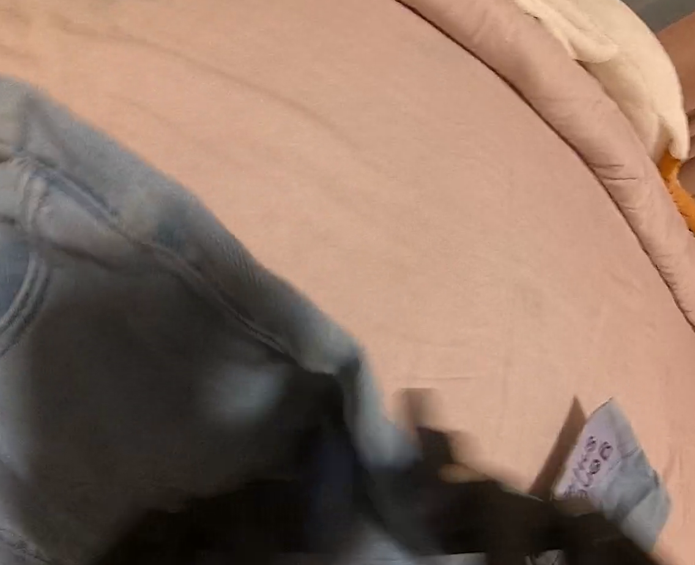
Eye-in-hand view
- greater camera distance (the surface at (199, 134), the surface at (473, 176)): The surface at (473, 176)
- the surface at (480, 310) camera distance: 8 in
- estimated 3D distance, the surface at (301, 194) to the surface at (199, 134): 2 in
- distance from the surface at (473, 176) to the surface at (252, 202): 7 in
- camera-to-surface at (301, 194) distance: 7 in
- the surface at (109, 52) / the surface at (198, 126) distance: 3 in
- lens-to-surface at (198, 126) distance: 6 in
